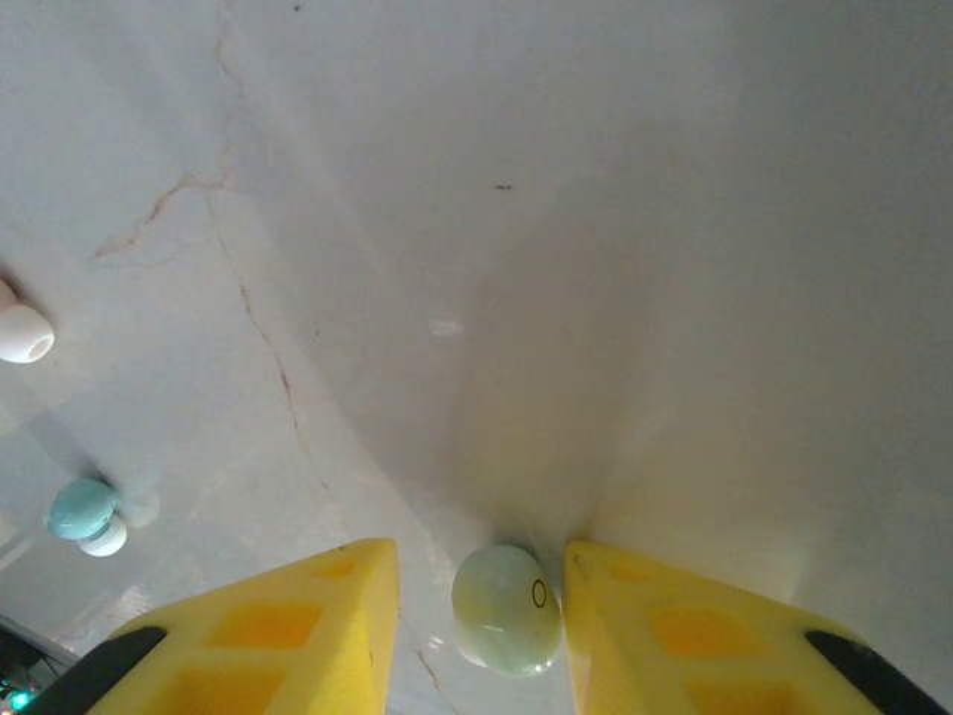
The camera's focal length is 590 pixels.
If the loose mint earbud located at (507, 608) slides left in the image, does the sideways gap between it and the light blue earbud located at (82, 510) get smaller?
yes
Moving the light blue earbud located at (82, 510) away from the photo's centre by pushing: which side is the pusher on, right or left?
right
